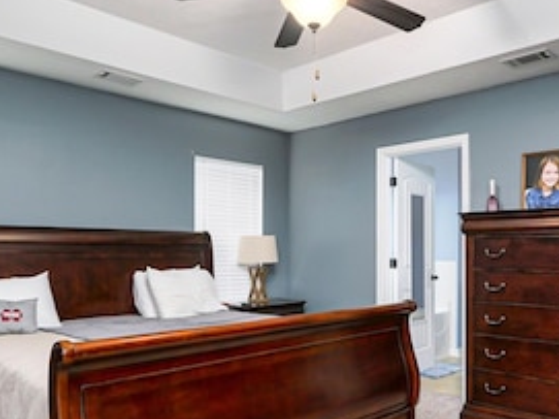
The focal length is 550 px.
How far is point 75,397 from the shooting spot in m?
1.98

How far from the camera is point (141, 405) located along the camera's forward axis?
2.13 meters

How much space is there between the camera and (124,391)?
6.89 feet

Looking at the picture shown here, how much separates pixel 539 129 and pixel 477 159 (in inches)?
21.2

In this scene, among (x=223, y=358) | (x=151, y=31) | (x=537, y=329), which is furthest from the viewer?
(x=151, y=31)

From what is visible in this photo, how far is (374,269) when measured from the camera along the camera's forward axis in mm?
5141

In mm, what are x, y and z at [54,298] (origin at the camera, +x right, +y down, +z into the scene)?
(-1617, 667, 4251)

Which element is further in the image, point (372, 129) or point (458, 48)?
point (372, 129)

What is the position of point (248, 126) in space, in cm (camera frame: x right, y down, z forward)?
(-27, -82, 574)

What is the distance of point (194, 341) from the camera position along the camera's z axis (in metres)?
2.26

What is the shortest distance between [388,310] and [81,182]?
2726mm

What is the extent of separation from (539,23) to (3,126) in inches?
146

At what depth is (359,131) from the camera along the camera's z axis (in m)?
5.37

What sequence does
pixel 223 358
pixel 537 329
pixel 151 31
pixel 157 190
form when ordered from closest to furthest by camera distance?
pixel 223 358
pixel 537 329
pixel 151 31
pixel 157 190

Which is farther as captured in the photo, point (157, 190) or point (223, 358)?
point (157, 190)

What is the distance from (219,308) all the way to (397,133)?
2220mm

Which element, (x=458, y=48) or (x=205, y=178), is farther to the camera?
(x=205, y=178)

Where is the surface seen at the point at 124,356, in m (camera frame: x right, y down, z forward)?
(-0.55, 0.54, 2.08)

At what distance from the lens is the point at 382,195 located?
16.8 feet

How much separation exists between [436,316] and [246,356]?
4008mm

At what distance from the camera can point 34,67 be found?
13.8 feet

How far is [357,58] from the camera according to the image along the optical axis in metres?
4.51

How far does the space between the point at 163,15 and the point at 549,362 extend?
346 centimetres
